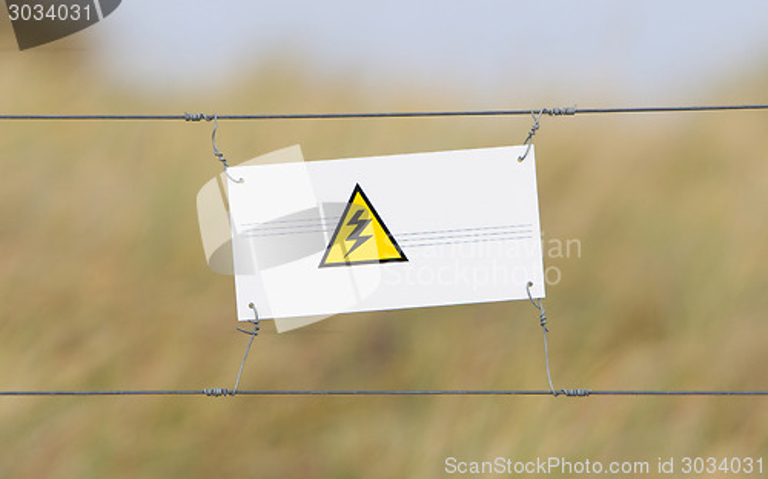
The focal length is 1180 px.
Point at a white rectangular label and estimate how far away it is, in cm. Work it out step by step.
Position in the image: (386, 232)
Edge pixels: (235, 244), (536, 220)
Size in the image = √((536 - 235)² + (244 - 220)²) = 302 px
Real size ≈ 19.8 cm
Distance = focal length · real size / size in the image = 1180 · 19.8 / 302 = 77.4 cm
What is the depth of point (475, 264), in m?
0.77
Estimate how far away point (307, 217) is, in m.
0.77
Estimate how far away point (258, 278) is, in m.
0.77
